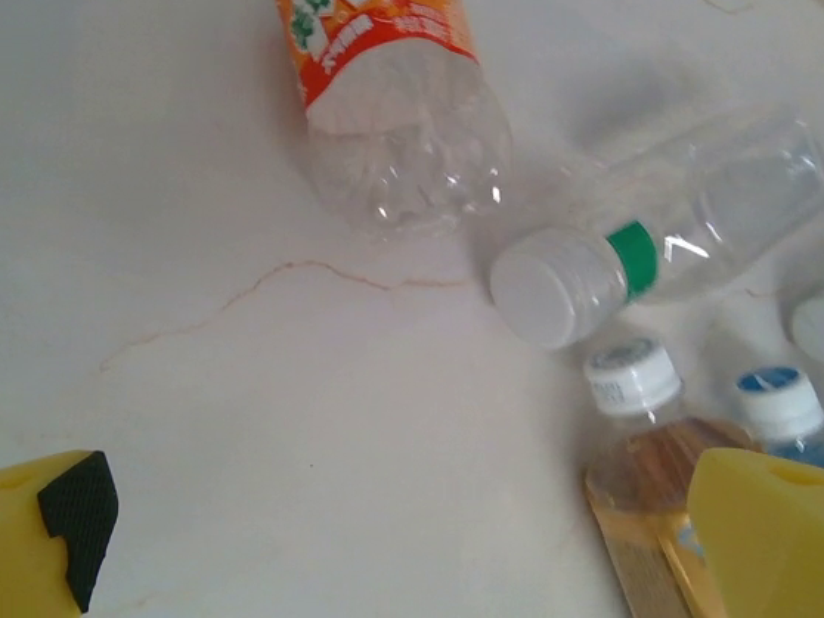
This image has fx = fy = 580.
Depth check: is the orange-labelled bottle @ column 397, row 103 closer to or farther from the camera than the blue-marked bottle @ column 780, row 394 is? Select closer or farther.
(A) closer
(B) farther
A
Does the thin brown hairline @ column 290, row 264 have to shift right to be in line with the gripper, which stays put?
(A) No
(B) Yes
B
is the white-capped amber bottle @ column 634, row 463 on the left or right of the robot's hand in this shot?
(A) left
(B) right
B
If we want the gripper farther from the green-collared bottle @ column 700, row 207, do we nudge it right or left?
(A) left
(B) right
A
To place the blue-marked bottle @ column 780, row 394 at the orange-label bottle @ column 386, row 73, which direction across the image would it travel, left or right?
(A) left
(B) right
A
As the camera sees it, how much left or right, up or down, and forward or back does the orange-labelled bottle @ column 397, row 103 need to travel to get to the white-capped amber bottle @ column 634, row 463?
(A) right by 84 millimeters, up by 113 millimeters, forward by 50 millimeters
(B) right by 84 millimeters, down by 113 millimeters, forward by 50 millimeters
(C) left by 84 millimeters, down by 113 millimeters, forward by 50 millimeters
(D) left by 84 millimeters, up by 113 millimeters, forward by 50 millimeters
B
